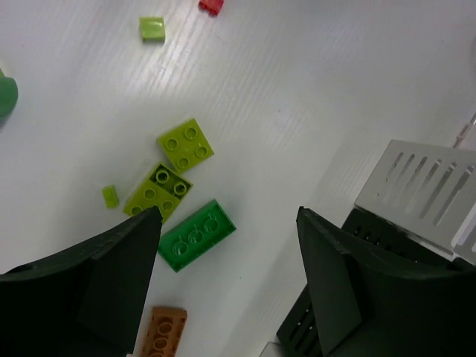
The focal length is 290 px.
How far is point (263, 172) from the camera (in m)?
0.259
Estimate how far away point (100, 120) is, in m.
0.214
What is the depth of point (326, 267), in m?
0.101
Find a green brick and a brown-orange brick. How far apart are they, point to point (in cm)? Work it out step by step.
Green brick: pixel (196, 235), depth ≈ 24.7 cm
Brown-orange brick: pixel (160, 332), depth ≈ 25.7 cm
Gap across the image ≈ 9.5 cm
Depth gap = 25.7 − 24.7 = 1.0 cm
Total distance = √(gap across the image² + depth gap²) = √(9.5² + 1.0²) = 9.6 cm
